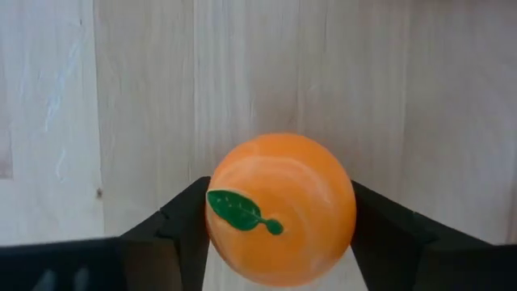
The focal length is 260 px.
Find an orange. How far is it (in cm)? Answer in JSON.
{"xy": [280, 199], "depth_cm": 7.4}
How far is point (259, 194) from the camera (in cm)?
7.5
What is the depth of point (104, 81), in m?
0.123
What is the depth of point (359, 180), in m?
0.118
